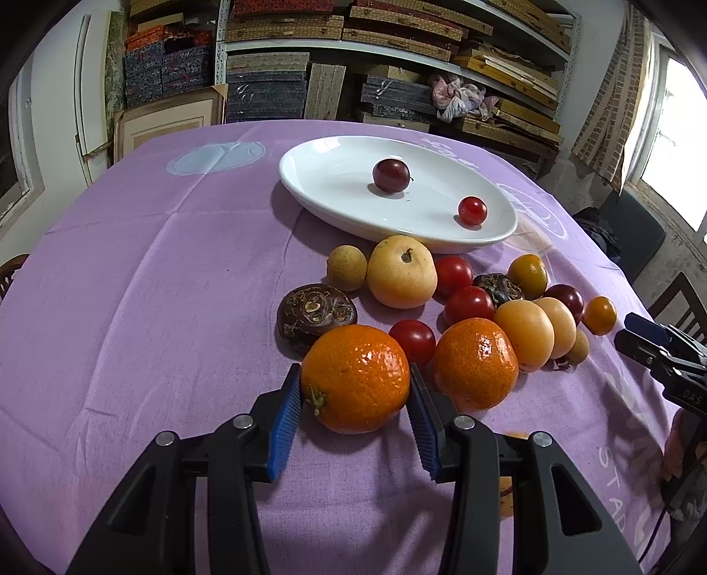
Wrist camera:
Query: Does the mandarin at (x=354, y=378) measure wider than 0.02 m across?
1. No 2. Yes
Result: 2
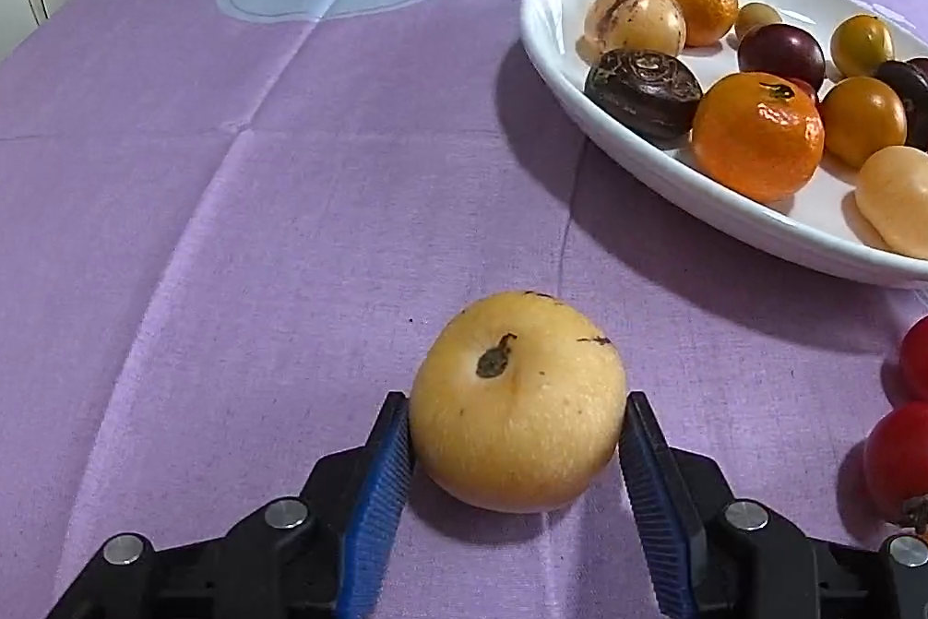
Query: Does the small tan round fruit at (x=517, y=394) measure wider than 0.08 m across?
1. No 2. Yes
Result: 1
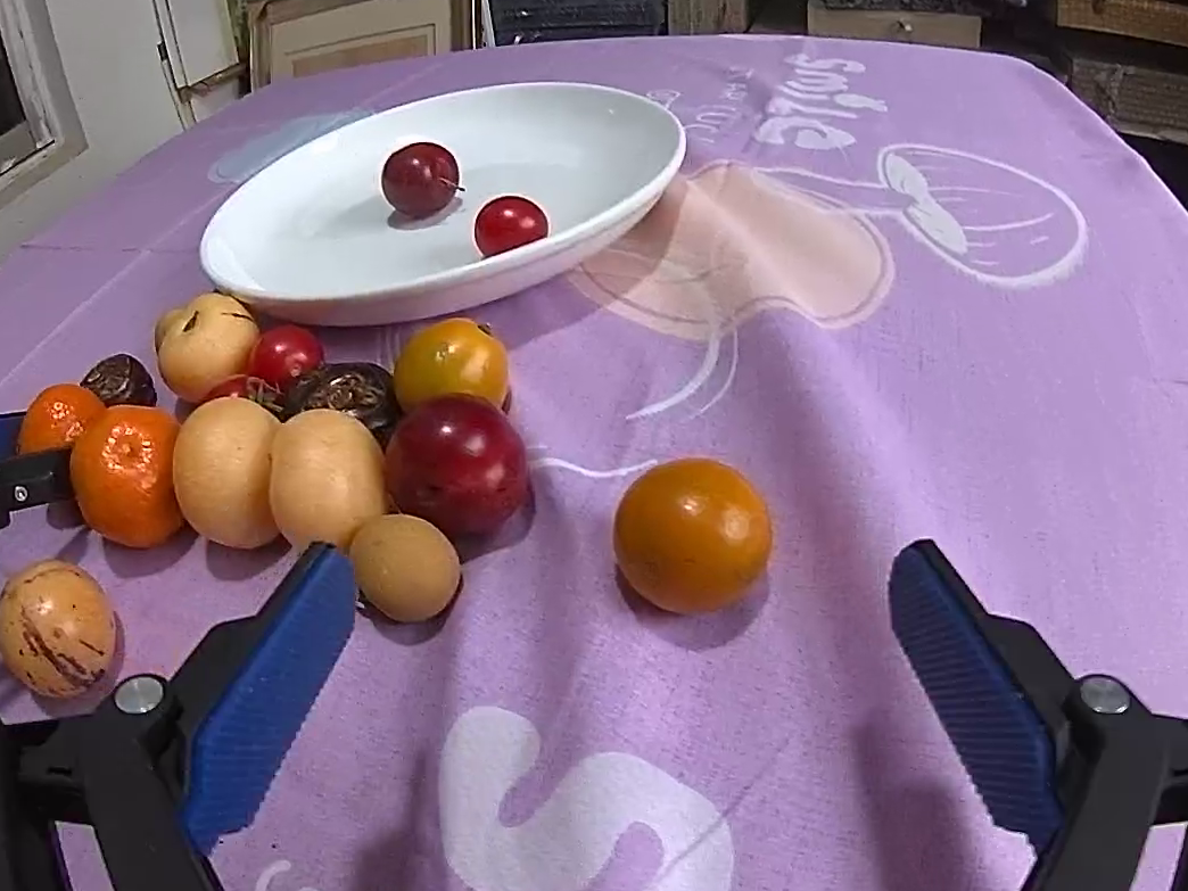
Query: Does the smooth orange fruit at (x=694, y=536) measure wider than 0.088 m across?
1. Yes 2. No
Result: 2
